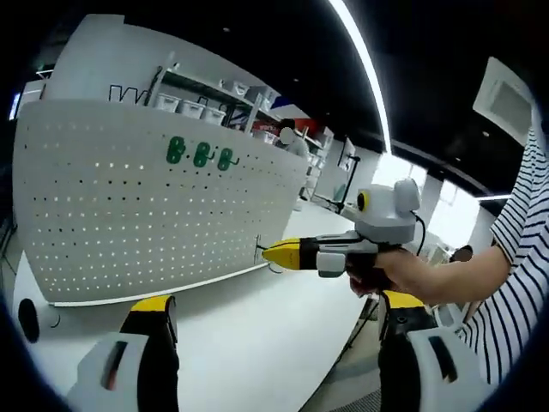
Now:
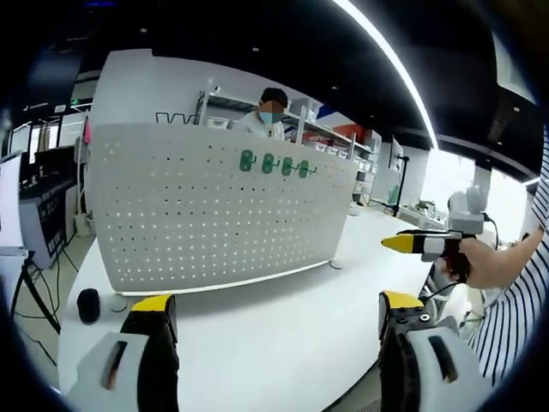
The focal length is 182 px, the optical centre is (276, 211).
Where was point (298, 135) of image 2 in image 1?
[249, 122]
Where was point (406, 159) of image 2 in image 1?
[357, 159]
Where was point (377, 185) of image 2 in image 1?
[322, 181]
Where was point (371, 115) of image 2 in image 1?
[327, 112]
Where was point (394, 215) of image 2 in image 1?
[337, 212]
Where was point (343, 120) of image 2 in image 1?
[298, 113]
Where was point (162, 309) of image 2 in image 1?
on the gripper
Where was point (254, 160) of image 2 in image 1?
[185, 150]
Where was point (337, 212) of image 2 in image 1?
[280, 213]
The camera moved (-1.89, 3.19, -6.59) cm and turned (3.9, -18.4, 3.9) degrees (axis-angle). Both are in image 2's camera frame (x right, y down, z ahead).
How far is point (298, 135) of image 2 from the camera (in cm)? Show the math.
Match in image 1: (249, 122)
Lens distortion: too large to triangulate
Estimated depth ≈ 264.0 cm
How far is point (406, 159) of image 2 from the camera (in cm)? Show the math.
Match in image 1: (357, 159)
Lens distortion: too large to triangulate
Estimated depth ≈ 172.2 cm
